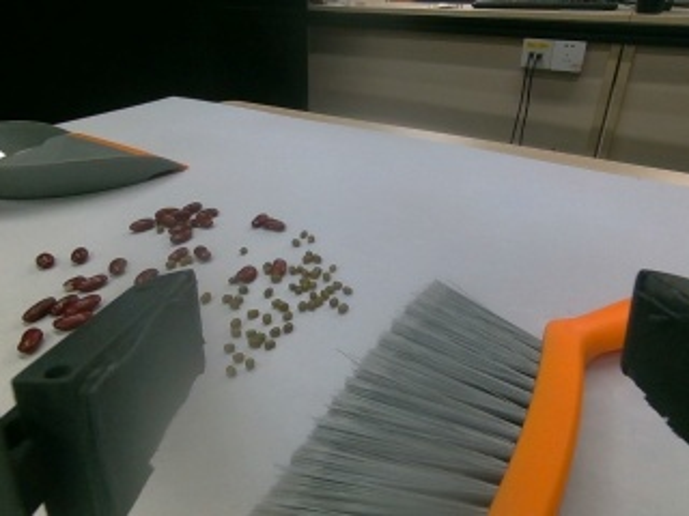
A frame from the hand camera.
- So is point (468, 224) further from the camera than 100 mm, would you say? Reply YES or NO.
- YES.
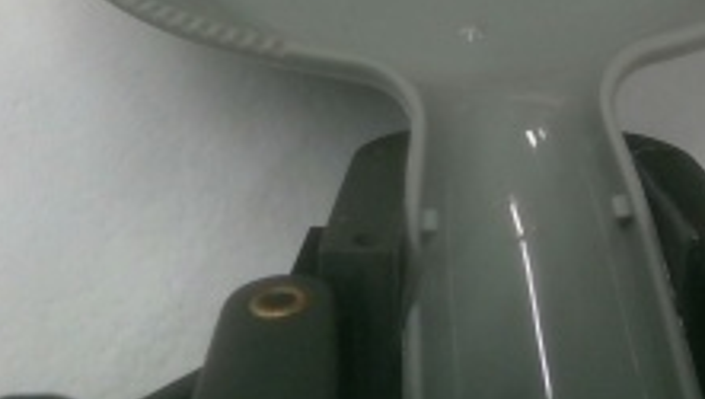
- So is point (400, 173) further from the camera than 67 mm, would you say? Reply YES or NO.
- YES.
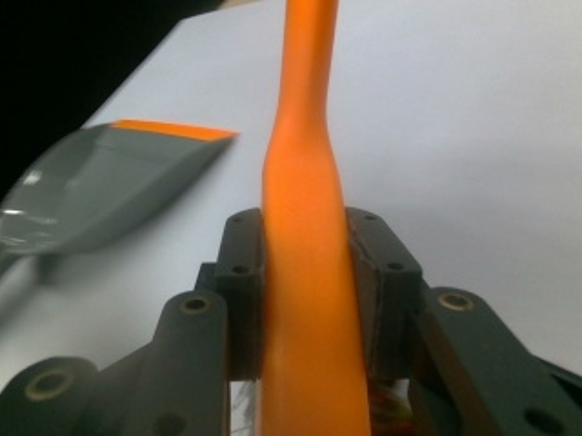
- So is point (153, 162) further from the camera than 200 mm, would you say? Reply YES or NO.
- YES.
